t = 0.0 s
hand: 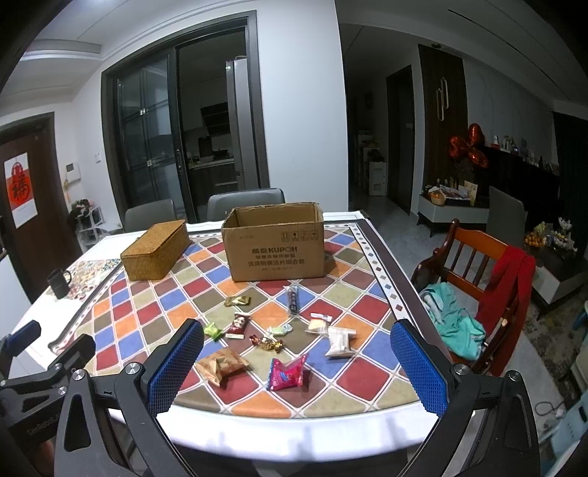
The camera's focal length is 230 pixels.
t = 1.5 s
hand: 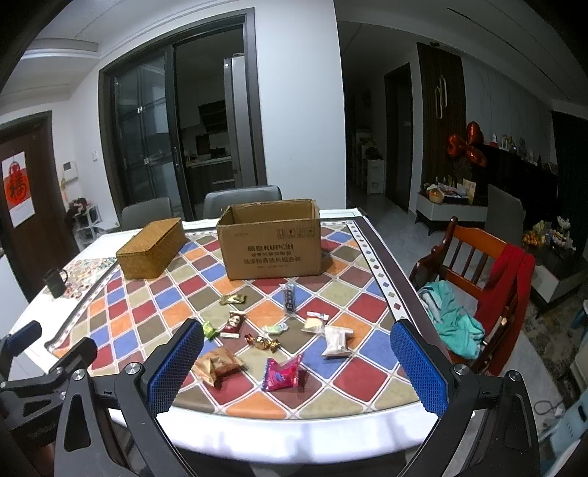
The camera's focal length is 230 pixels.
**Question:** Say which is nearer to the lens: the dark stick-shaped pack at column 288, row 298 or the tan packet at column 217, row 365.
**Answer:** the tan packet

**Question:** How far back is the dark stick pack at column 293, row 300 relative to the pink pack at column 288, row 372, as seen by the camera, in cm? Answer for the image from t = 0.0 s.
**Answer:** roughly 17.2 centimeters

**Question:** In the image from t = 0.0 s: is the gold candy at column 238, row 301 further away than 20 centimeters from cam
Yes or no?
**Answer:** yes

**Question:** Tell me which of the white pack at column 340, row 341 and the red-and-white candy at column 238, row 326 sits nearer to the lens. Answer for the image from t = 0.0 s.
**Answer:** the white pack

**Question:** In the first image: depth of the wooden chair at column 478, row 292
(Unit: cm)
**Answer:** roughly 57.3 centimeters

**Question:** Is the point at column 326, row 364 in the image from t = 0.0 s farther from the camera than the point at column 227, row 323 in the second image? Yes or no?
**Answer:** no

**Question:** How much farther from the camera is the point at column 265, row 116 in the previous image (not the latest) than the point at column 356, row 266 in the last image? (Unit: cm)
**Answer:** 81.3 centimeters

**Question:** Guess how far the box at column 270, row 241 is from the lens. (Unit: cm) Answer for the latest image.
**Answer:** roughly 49.8 centimeters

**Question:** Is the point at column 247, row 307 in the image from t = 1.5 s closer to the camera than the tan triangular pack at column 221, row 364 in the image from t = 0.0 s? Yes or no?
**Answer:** no

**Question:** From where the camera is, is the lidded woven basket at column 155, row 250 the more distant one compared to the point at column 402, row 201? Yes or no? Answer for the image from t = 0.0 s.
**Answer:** no

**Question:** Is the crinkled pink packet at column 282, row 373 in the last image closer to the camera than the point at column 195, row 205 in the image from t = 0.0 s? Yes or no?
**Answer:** yes

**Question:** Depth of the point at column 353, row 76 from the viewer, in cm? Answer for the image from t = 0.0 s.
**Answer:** roughly 322.5 centimeters

